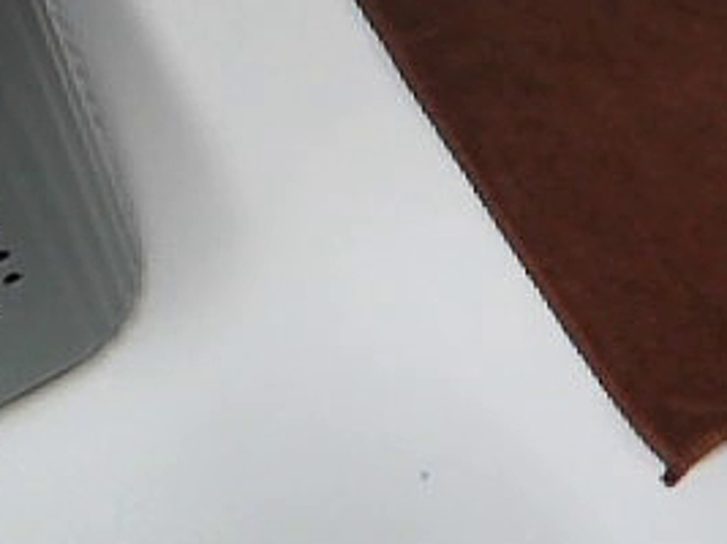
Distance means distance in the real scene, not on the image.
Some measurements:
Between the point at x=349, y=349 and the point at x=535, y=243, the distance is 2.8 inches.
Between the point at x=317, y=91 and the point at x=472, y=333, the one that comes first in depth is the point at x=472, y=333.
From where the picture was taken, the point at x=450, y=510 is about 15.2 inches away.
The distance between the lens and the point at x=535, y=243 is 17.3 inches.
